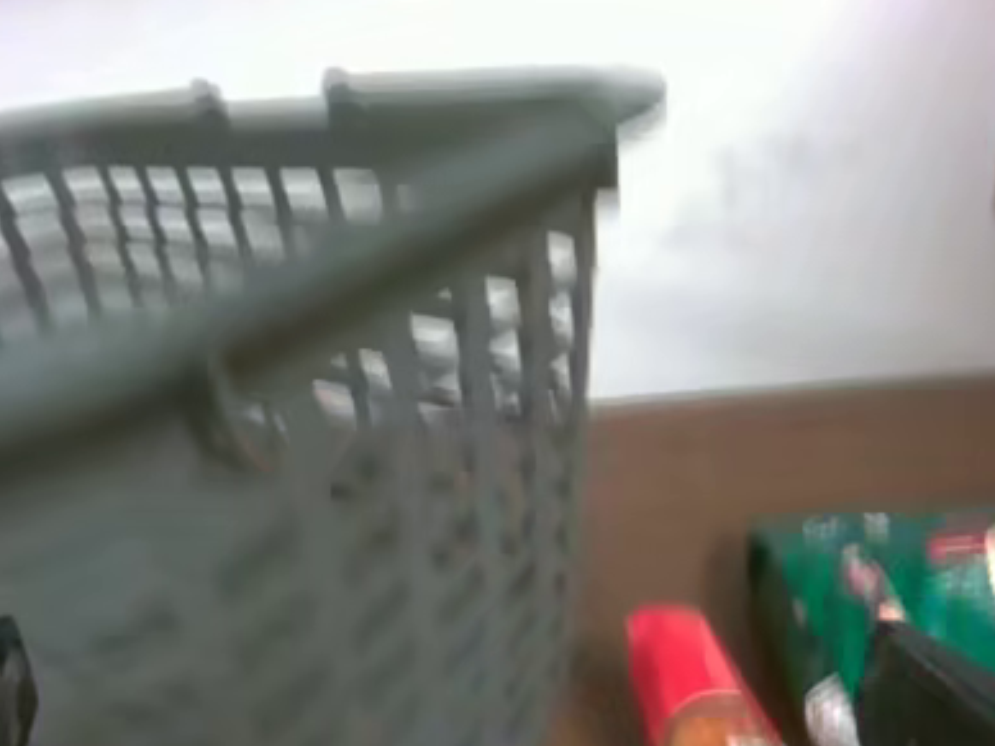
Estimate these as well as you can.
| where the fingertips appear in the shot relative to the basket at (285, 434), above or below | below |
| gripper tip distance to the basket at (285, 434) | 3.3 inches |
